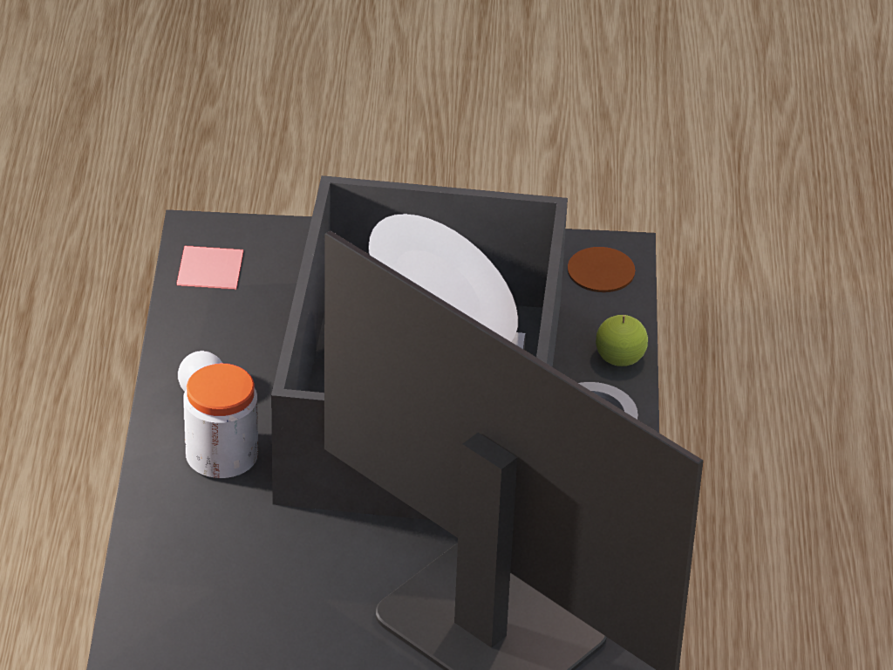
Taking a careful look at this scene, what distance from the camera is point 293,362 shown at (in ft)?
11.43

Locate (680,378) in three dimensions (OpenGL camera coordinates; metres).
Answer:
(0.376, -0.069, -4.906)

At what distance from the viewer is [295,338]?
3.48 metres

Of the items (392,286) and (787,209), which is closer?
(392,286)

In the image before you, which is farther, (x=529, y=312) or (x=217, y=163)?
(x=217, y=163)

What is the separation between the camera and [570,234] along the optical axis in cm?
390.4

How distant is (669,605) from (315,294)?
28.55 inches

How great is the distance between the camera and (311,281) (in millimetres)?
3596

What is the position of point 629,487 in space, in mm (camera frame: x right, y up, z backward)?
(184, -153, -3075)

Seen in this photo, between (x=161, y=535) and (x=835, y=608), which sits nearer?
(x=161, y=535)

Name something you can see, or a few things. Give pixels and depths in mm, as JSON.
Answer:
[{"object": "plate", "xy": [446, 269], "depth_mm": 3620}, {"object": "tile", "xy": [210, 267], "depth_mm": 3831}]

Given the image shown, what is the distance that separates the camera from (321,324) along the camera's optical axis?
3.75 m

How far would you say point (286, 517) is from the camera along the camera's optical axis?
3.50m

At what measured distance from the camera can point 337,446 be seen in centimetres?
341.4

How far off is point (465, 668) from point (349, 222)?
663 millimetres

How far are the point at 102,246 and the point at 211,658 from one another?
1875mm

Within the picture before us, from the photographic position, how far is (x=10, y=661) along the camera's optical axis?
440.2 cm

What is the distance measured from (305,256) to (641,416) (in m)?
0.45
